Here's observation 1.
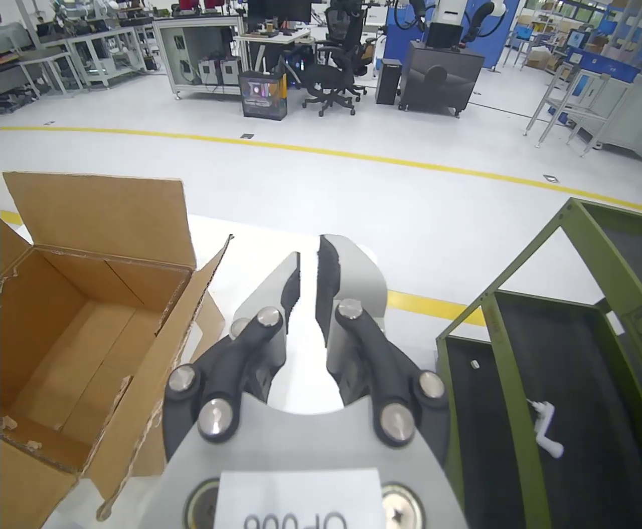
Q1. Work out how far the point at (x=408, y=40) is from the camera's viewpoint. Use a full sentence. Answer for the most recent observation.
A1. The range from the camera to the point at (x=408, y=40) is 3.4 m.

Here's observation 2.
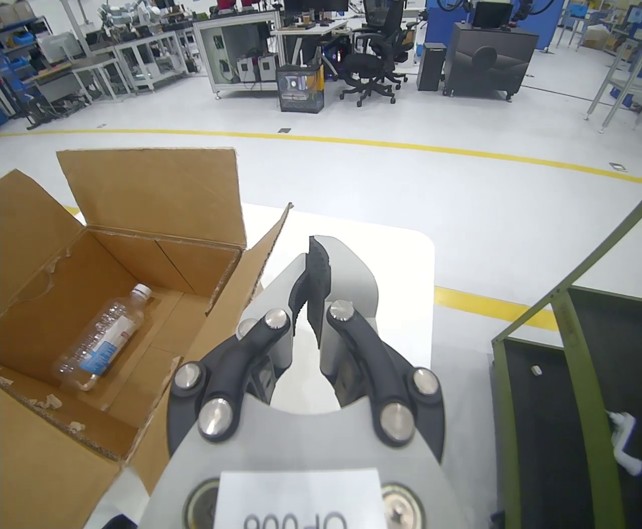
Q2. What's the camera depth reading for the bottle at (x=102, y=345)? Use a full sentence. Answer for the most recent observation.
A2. The bottle at (x=102, y=345) sits 0.4 m from the camera.

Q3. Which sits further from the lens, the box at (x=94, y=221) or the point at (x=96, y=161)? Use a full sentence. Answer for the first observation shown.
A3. Of the point at (x=96, y=161) and the box at (x=94, y=221), the more distant from the viewpoint is the point at (x=96, y=161).

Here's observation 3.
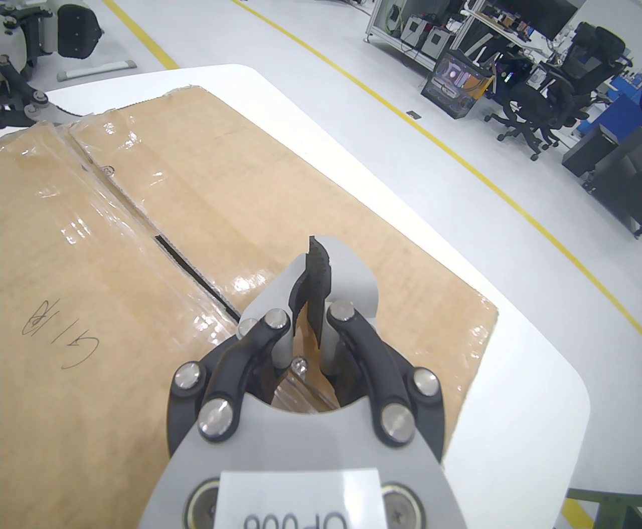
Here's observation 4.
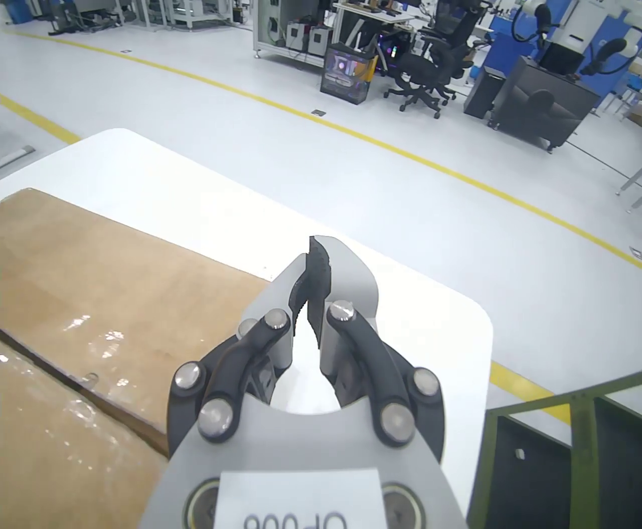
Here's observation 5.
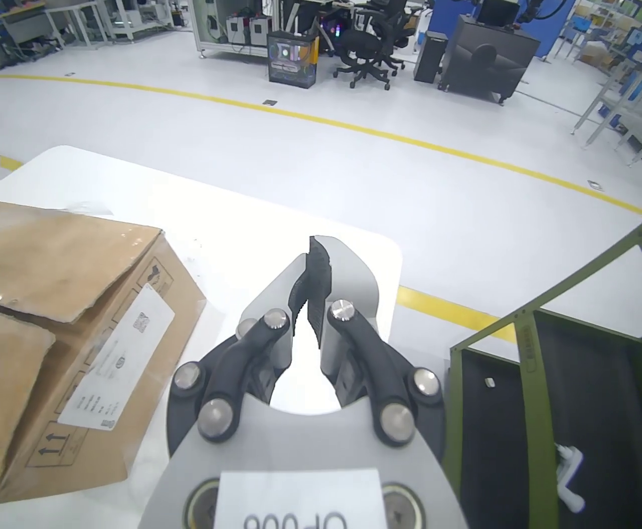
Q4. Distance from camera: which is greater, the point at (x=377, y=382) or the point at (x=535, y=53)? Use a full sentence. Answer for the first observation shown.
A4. In terms of distance to the camera, between the point at (x=377, y=382) and the point at (x=535, y=53) the larger belongs to the point at (x=535, y=53).

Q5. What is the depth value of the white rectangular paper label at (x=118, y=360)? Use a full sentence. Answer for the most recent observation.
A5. In camera coordinates, the white rectangular paper label at (x=118, y=360) has a depth of 0.2 m.

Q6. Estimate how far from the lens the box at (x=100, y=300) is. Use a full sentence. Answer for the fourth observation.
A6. Seen from the camera, the box at (x=100, y=300) lies at a depth of 0.2 m.

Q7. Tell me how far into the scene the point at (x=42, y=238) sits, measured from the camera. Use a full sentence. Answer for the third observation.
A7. The point at (x=42, y=238) sits 0.1 m from the camera.

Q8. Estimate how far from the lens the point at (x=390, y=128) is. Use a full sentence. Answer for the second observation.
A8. The estimated depth of the point at (x=390, y=128) from the camera is 2.3 m.

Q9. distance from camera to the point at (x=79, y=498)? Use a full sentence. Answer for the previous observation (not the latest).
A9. The camera sees the point at (x=79, y=498) at a depth of 0.1 m.

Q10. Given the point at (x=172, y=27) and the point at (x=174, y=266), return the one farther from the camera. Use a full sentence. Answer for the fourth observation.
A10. Of the point at (x=172, y=27) and the point at (x=174, y=266), the one farther from the camera is the point at (x=172, y=27).

